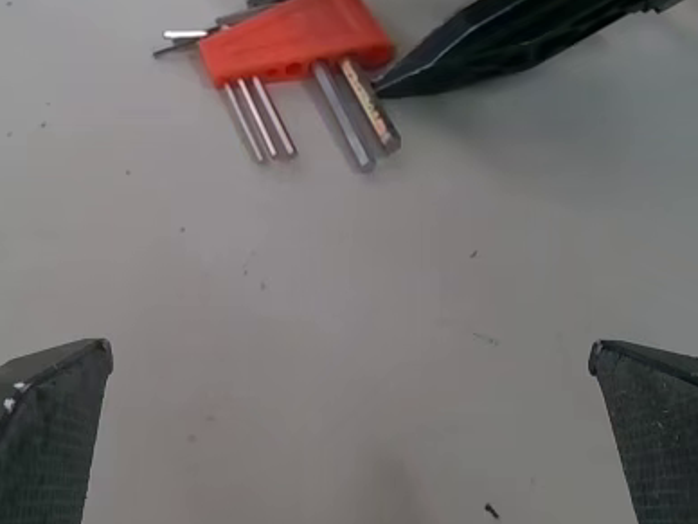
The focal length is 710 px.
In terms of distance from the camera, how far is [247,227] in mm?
177

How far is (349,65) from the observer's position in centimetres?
20.7

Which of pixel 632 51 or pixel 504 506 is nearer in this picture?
pixel 504 506

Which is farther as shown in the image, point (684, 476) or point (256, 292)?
point (256, 292)

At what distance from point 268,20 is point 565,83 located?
3.45 inches

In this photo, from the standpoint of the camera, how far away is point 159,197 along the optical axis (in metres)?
0.182

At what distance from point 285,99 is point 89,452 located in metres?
0.137

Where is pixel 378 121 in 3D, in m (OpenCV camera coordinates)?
(0.008, -0.038, 0.195)

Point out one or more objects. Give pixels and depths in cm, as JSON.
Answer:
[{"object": "holder", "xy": [295, 35], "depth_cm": 20.9}]

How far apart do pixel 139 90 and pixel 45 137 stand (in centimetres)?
3.0

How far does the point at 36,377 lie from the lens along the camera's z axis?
7.5 cm

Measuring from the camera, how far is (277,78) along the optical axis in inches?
8.16

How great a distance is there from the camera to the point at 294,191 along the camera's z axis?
7.30 inches

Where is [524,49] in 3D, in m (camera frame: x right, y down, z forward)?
(0.046, -0.056, 0.196)

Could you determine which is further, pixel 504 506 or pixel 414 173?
pixel 414 173

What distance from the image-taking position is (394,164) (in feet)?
0.630

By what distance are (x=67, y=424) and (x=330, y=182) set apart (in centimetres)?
11.8

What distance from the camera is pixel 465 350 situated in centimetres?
15.5
